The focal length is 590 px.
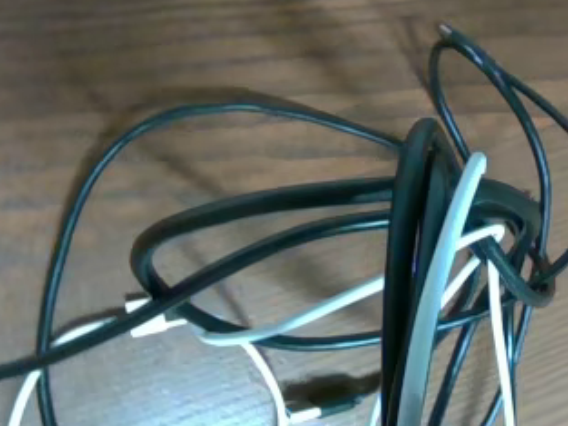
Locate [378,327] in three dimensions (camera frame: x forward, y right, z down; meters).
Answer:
(0.275, 0.045, 0.054)

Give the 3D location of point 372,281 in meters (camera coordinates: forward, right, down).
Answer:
(0.276, 0.042, 0.033)

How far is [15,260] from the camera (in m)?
0.252

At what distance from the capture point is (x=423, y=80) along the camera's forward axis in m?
0.294

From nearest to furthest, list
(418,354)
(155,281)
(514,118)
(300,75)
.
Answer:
(418,354), (155,281), (300,75), (514,118)

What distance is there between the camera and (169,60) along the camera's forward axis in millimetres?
271

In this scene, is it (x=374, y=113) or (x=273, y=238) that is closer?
(x=273, y=238)

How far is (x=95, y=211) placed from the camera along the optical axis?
259 mm

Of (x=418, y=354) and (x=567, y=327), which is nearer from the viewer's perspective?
(x=418, y=354)

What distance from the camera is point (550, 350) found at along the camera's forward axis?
29.4cm

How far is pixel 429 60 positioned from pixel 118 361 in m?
0.201

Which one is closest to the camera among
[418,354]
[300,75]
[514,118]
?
[418,354]

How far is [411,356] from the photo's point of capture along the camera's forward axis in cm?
7.9

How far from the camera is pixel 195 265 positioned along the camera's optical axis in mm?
264

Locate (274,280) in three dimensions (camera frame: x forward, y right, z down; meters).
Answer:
(0.270, -0.003, 0.030)

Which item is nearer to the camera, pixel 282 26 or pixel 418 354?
pixel 418 354

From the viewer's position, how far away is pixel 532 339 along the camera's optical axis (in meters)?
0.292

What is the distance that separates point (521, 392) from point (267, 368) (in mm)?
135

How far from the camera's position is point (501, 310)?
0.279 m

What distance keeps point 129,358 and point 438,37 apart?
210mm

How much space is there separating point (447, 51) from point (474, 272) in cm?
11.4

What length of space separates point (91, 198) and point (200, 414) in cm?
10.1

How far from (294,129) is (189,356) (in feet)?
0.364
